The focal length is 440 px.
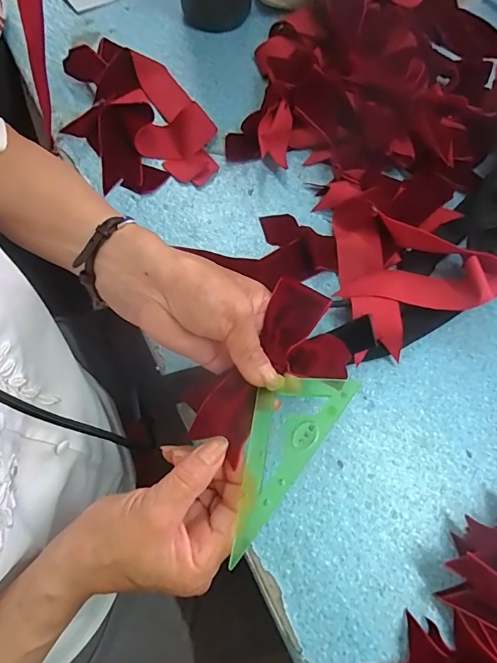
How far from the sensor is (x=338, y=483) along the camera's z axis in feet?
1.07

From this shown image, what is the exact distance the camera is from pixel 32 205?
0.32 meters

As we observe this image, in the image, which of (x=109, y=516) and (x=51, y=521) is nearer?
(x=109, y=516)

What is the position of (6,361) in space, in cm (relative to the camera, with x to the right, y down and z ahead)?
(-14.4, 1.8, 26.3)

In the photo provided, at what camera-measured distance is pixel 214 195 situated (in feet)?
1.39

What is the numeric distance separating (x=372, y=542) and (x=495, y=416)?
0.460 ft

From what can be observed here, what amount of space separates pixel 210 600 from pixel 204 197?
35.83 inches

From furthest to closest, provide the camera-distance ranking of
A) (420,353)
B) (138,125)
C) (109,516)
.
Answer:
(138,125)
(420,353)
(109,516)

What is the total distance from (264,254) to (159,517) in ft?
0.78

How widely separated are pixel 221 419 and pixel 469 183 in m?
0.34

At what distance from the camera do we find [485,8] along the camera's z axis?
0.57 meters

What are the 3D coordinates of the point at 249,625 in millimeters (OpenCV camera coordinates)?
(2, 617, 931)

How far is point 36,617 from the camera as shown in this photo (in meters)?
0.24

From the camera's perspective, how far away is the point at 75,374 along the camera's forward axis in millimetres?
335

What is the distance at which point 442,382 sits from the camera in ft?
1.17

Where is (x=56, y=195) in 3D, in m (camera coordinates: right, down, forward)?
(-0.135, -0.095, 0.311)

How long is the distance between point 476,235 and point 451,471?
202mm

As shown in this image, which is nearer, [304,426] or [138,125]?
[304,426]

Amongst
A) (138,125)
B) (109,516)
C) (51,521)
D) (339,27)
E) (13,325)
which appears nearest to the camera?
(109,516)

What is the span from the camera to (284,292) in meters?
0.31

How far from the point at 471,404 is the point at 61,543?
1.009 feet

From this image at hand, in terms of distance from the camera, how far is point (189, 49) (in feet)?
1.66
